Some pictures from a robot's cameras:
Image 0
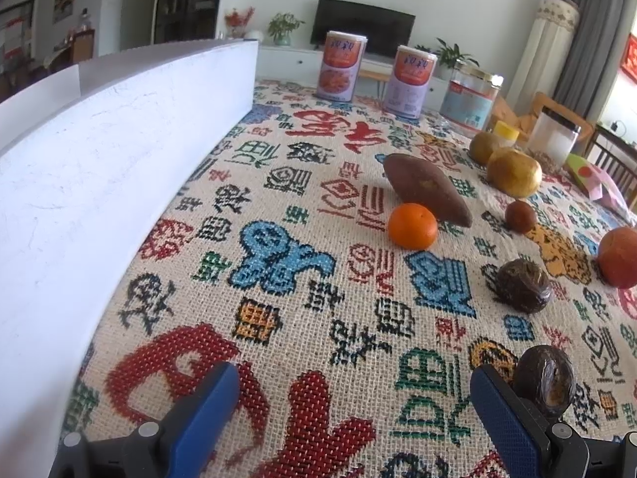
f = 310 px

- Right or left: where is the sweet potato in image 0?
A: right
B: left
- A
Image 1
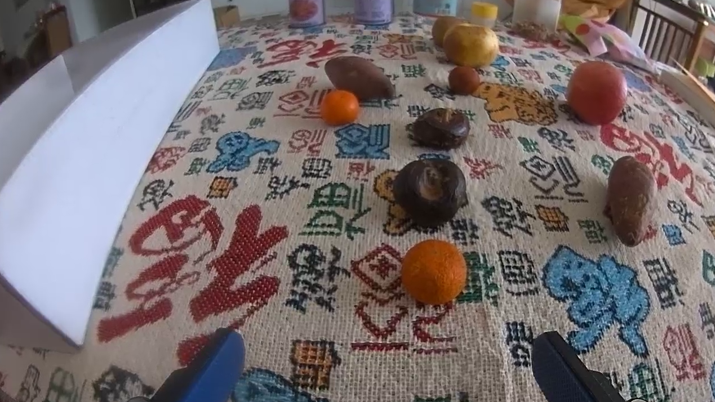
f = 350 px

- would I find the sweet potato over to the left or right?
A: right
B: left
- A
